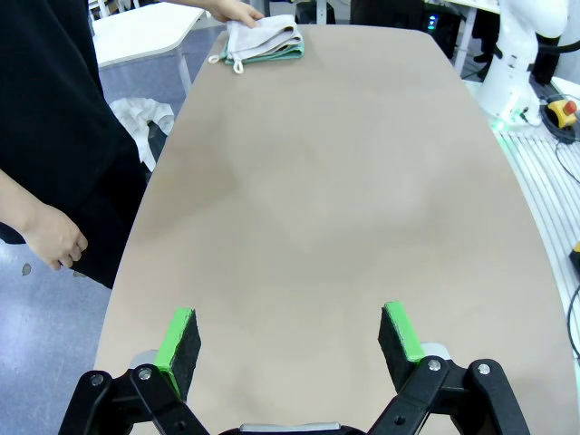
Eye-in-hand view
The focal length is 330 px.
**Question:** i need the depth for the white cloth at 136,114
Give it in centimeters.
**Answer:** 126.7

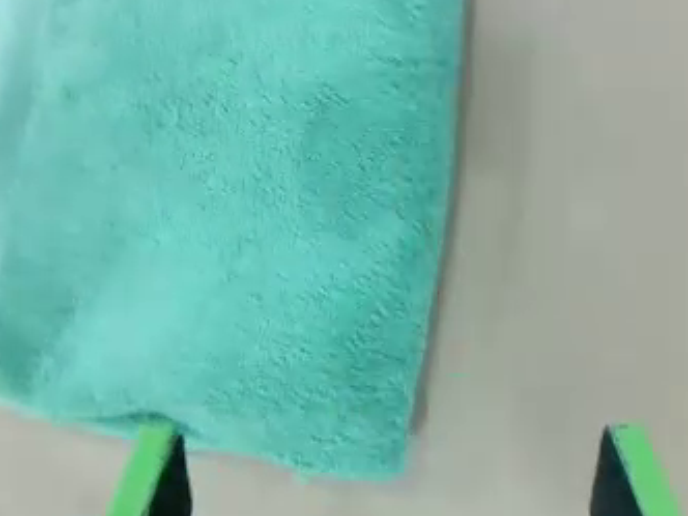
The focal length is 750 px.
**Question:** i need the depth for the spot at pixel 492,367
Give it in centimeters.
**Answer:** 24.6

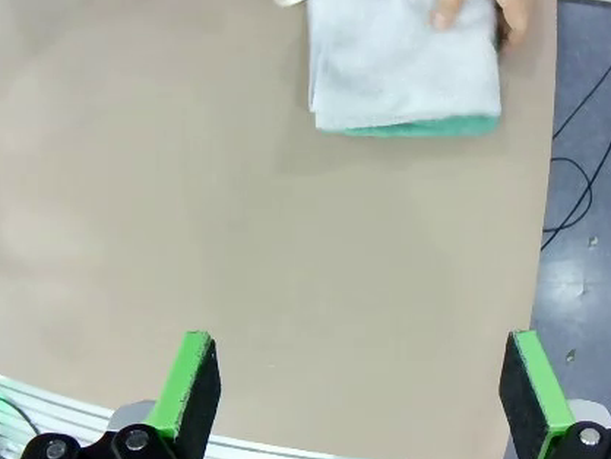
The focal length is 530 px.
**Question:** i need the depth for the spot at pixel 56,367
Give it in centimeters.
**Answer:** 64.8

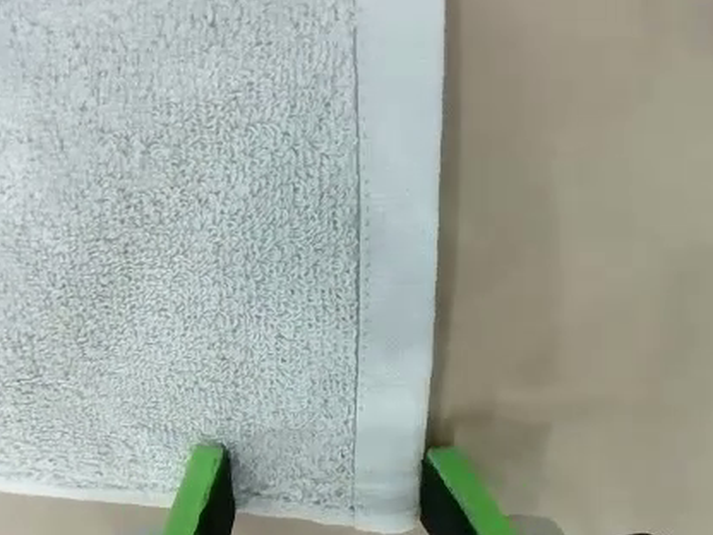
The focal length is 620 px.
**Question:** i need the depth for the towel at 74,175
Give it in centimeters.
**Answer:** 12.7

